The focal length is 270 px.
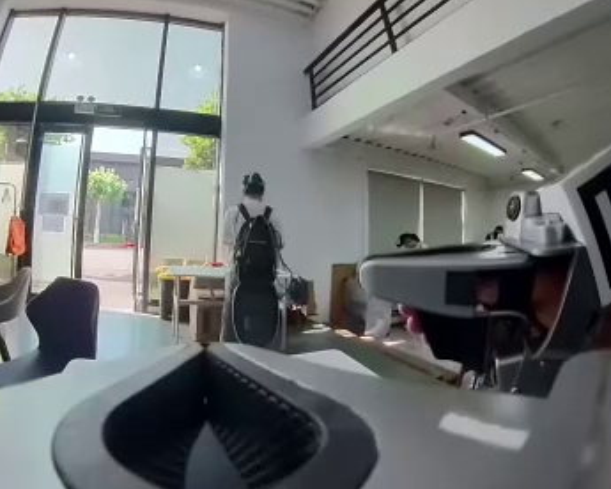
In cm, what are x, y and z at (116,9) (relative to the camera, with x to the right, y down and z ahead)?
(-262.5, -372.9, 249.8)

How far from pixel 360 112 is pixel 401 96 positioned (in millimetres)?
603

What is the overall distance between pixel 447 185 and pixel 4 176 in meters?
8.048

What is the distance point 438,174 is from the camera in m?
5.781

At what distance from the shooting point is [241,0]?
328.8 centimetres

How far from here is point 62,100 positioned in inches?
89.00

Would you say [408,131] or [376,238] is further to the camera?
[376,238]

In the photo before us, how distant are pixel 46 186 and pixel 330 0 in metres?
5.097

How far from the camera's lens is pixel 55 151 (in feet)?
7.483

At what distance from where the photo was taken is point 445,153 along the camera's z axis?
497.1 centimetres

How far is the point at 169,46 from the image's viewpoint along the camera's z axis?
305.8 cm

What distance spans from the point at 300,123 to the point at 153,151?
227.1cm

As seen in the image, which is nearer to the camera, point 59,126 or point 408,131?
point 59,126

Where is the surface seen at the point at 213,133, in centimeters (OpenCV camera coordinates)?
(-124.5, -159.8, 345.7)

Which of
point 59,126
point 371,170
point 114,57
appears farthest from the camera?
point 371,170

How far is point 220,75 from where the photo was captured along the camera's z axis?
3498 millimetres

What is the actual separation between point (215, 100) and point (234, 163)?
3.664 ft

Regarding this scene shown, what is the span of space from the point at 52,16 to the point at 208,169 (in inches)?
144.73

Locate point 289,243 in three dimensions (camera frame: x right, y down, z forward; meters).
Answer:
(-0.222, -0.011, 3.922)

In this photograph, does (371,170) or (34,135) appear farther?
(371,170)

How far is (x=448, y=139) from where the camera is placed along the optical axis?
4172 millimetres

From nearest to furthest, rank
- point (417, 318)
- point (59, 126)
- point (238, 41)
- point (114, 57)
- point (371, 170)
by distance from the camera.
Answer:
point (417, 318) → point (59, 126) → point (114, 57) → point (238, 41) → point (371, 170)

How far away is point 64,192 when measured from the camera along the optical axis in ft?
7.872
